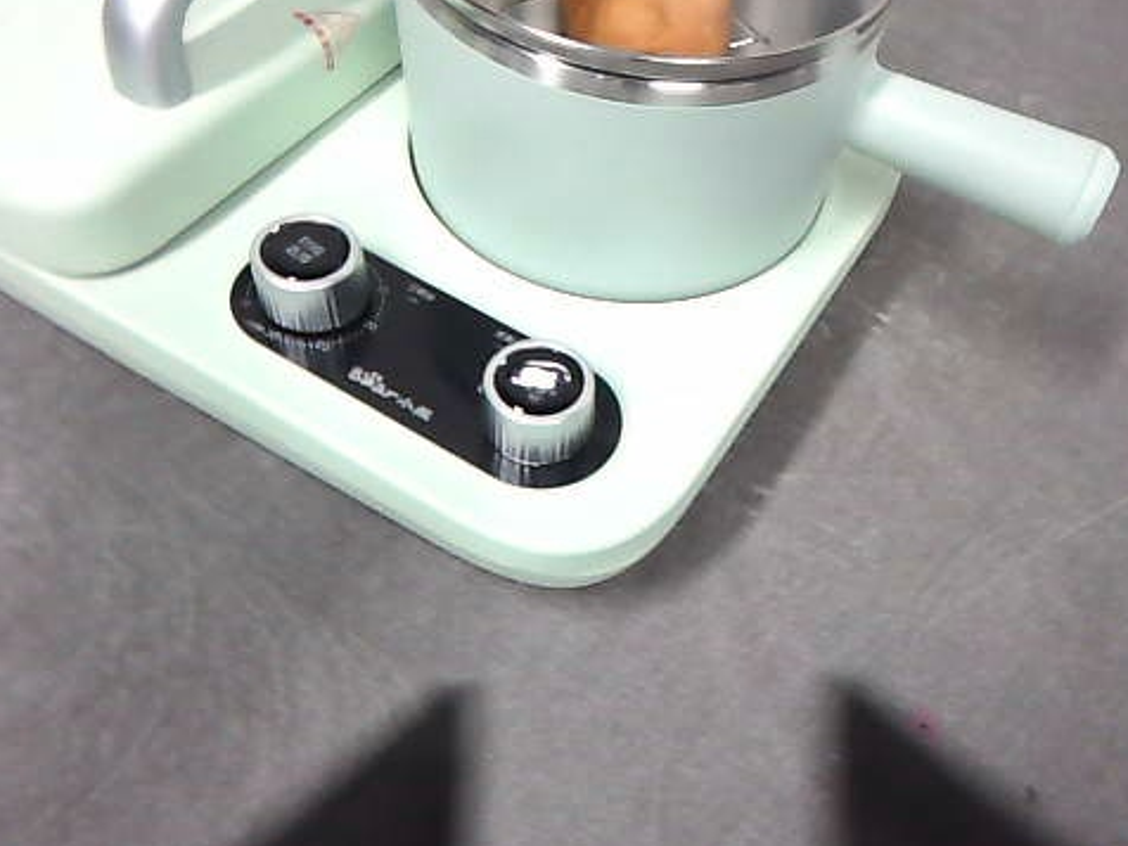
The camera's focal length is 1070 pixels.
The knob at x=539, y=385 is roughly 3.2 centimeters across.
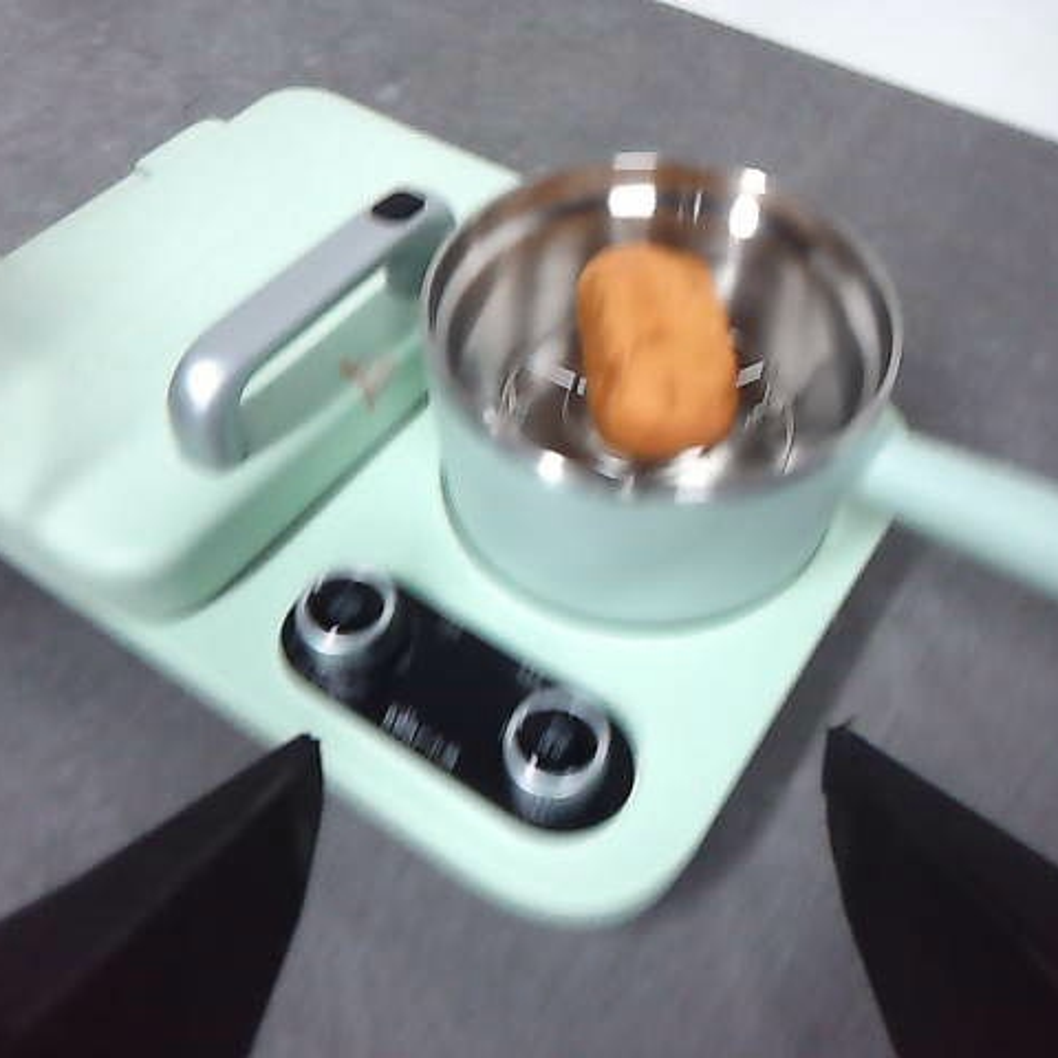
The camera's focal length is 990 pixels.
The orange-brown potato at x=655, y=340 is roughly 5.2 centimeters across.
